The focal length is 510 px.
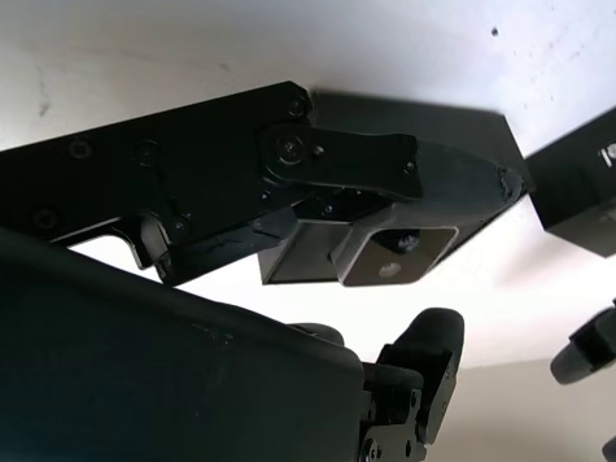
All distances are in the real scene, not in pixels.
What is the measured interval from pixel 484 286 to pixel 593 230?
197 millimetres

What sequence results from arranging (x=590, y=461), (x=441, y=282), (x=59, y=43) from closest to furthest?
(x=59, y=43), (x=441, y=282), (x=590, y=461)

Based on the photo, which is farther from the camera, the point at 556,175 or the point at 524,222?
the point at 524,222

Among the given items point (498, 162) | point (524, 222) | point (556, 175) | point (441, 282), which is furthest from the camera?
point (441, 282)

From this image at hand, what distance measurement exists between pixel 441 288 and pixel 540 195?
187mm

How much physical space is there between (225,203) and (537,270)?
39.3cm

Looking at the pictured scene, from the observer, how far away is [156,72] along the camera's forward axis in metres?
0.16

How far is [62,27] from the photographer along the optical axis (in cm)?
13.9

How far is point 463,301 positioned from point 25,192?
0.43 m

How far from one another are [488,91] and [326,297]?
21.8 centimetres

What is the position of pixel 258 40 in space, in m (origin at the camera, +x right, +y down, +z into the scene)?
(-0.015, -0.058, 0.154)

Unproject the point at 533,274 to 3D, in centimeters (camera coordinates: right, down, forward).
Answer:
(19.1, 3.7, 42.4)

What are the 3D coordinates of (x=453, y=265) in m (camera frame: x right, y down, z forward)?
(0.105, 0.025, 0.364)

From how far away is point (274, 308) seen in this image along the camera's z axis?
1.237 feet

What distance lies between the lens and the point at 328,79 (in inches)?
6.83

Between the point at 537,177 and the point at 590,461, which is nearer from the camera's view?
the point at 537,177

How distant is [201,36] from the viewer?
14.9 cm

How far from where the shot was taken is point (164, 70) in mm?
158

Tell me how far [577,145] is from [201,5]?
0.17m

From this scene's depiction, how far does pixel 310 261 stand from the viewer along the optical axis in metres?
0.21

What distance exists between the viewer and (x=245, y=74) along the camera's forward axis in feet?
0.54

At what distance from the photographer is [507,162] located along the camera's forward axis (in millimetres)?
189

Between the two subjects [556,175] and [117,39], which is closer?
[117,39]
